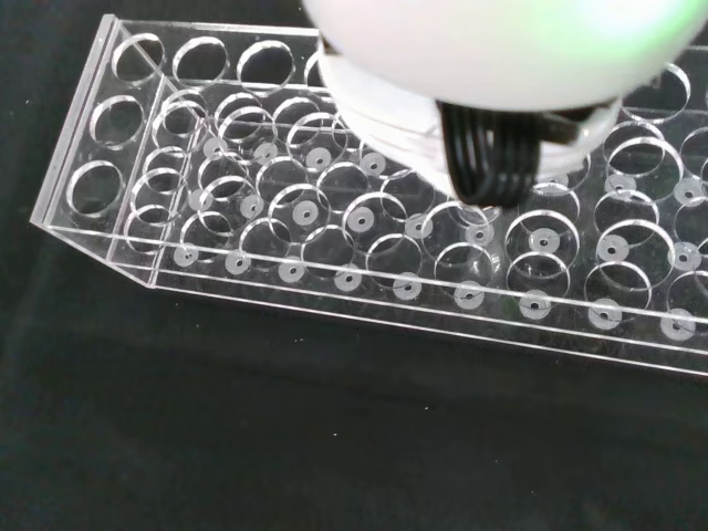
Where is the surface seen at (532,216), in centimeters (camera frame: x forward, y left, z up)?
(25.7, -6.6, 1.9)

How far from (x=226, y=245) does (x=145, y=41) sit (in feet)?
0.27

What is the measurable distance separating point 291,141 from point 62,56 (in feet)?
0.44

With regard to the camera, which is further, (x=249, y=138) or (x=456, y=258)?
(x=249, y=138)

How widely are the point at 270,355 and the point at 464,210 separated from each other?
94mm

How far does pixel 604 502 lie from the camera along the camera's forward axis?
0.22 meters

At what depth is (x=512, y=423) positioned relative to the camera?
238mm

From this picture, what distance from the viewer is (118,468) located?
0.859ft

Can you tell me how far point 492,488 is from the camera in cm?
23.3

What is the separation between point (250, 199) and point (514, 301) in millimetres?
115

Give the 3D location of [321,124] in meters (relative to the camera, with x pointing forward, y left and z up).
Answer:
(0.285, 0.015, 0.060)

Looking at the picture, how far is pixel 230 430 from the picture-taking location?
257 mm

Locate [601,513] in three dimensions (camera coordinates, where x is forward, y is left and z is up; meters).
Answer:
(0.224, -0.080, -0.081)

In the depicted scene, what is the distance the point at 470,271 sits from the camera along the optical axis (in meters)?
0.26

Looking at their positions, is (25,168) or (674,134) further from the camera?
(25,168)

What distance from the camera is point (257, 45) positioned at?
232 mm

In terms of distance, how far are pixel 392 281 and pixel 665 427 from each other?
4.21 inches

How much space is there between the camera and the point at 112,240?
247mm

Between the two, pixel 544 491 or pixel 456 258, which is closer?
pixel 544 491

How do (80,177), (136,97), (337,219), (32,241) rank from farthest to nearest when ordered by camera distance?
(32,241) > (337,219) > (136,97) > (80,177)

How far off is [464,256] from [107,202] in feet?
0.44

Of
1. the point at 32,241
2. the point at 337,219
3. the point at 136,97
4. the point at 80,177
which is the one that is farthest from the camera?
the point at 32,241

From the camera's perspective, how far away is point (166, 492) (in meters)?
0.26
